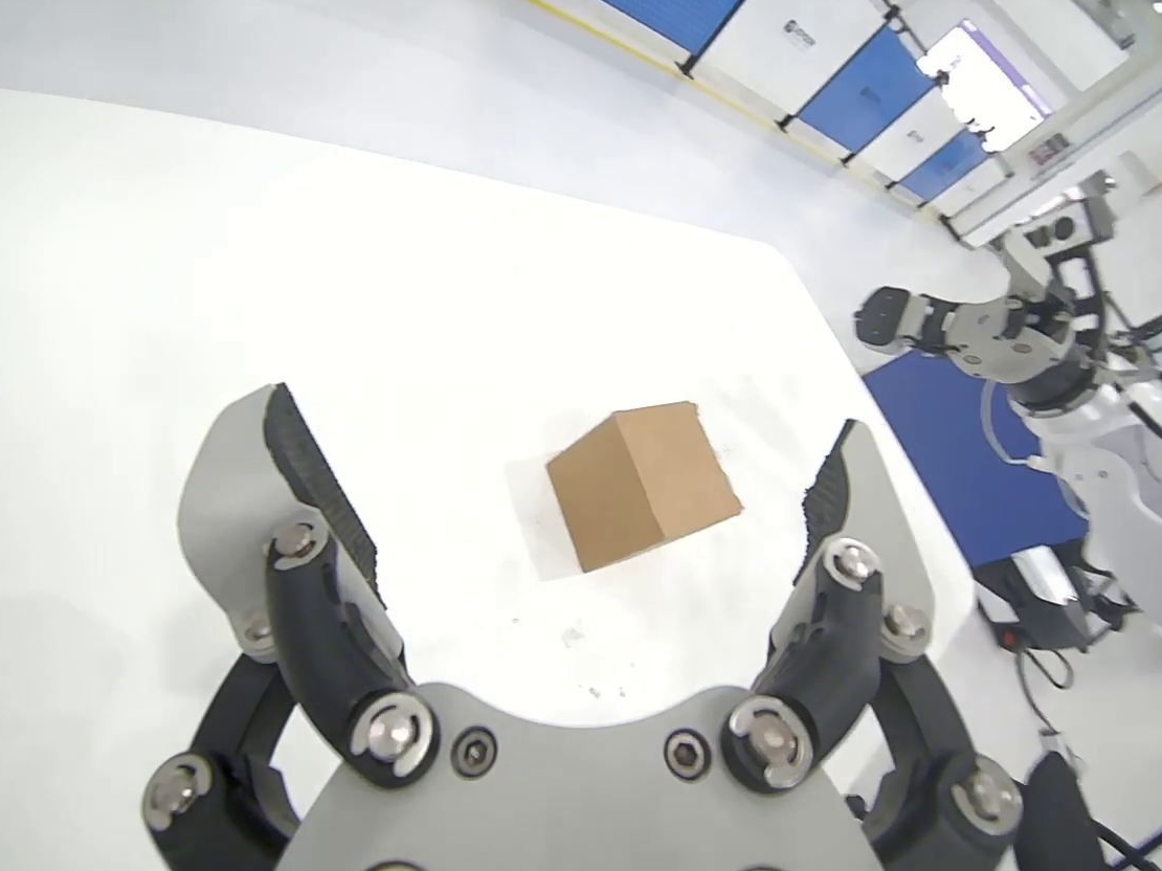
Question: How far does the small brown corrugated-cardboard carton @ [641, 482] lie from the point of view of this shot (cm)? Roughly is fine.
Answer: 30

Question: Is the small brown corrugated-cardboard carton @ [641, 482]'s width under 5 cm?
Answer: No.

